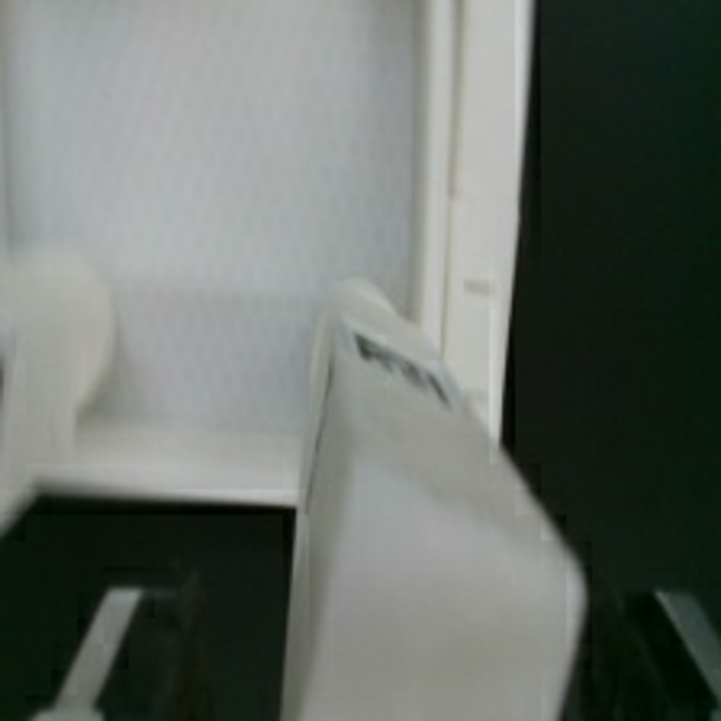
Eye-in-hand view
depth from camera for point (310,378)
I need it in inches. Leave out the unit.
7.5
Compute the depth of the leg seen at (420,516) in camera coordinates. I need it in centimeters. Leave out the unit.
6.4
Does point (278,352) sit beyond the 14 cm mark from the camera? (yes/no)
yes
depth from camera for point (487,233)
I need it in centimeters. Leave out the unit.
16.3
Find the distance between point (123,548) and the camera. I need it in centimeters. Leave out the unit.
19.4
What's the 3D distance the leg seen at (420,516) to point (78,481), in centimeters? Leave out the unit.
13.9
